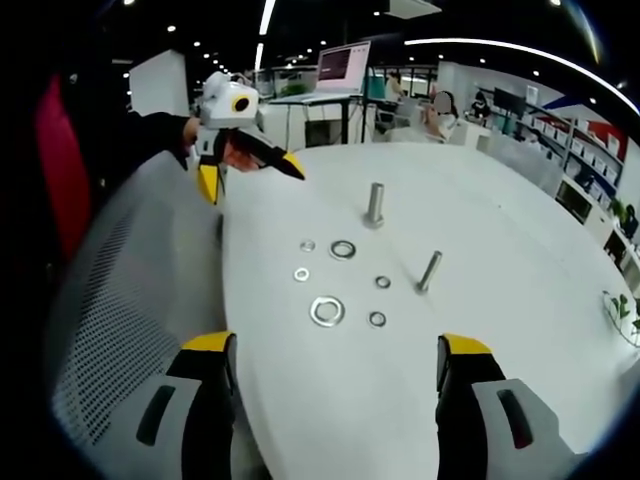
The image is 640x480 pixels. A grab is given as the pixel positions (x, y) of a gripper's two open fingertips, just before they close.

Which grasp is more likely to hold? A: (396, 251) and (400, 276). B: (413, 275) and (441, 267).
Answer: B

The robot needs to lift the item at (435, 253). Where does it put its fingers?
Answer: [[415, 273], [442, 272]]

